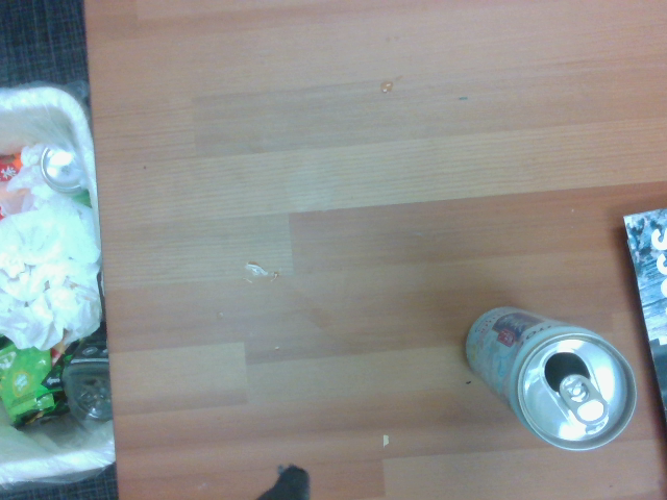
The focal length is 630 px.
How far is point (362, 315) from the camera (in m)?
0.434
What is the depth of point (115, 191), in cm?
43.8
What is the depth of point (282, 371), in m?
0.433
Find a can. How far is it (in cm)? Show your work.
Location: (552, 378)
Endpoints: (516, 415), (587, 330)
Span in pixels = sqrt((587 - 516)**2 + (415 - 330)**2) = 111 px
Physical span ~ 5.0 cm
Depth = focal length * physical span / span in pixels = 630 * 5.0 / 111 = 28.4 cm
